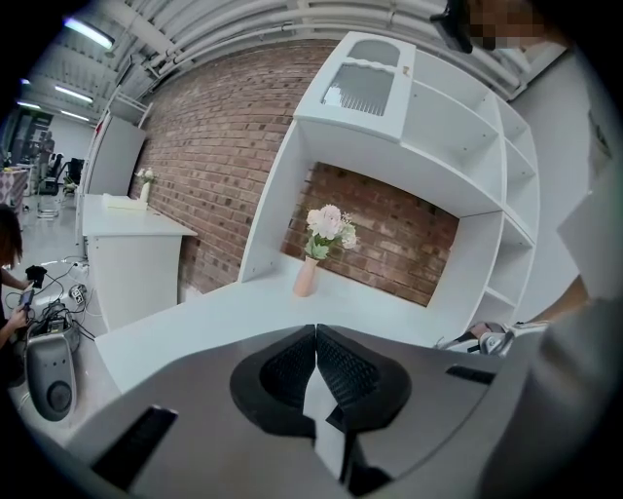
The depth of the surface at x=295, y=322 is 0.327 m.
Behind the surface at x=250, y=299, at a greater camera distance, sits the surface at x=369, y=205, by 0.272 m.
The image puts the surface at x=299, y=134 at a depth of 0.383 m.
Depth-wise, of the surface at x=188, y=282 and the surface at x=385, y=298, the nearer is the surface at x=385, y=298.
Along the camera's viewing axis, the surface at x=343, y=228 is 0.395 m out.
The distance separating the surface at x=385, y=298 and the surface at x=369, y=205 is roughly 0.408 m.
